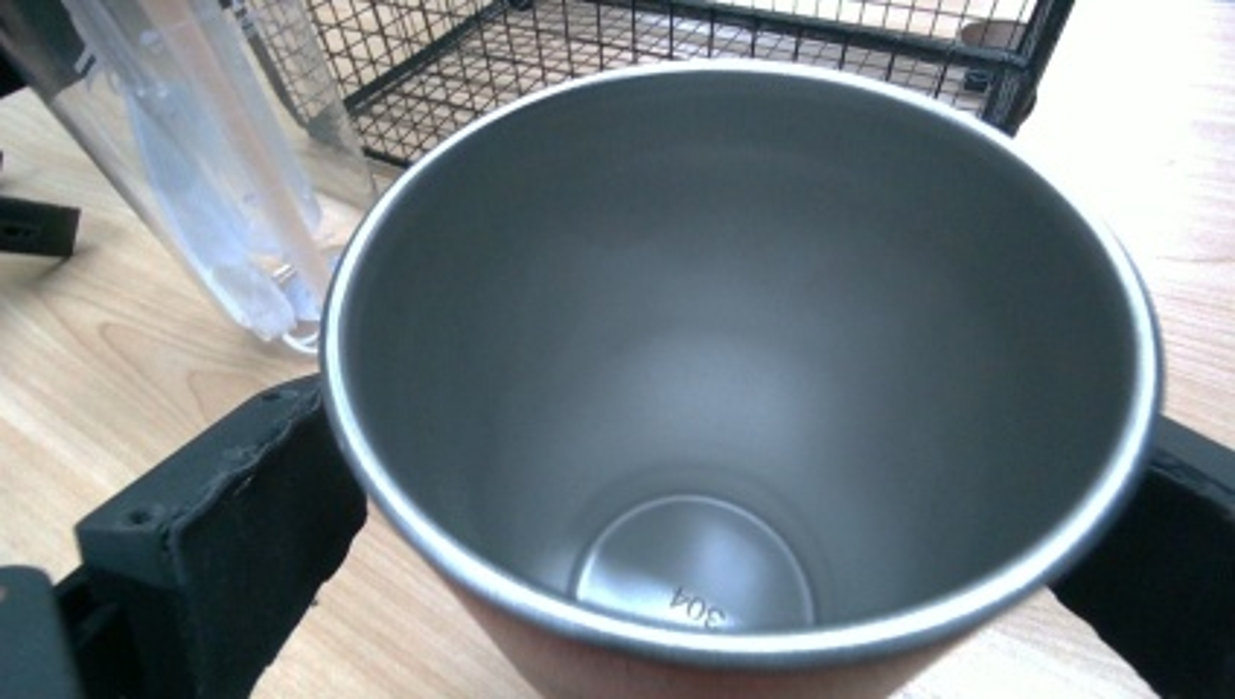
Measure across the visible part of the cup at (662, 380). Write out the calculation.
Physical span ≈ 7.0 cm
Edges: (324, 380), (1160, 380)
Span in the image = 1160 − 324 = 836 px
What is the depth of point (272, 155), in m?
0.187
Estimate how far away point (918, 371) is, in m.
0.090
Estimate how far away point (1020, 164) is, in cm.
6.9
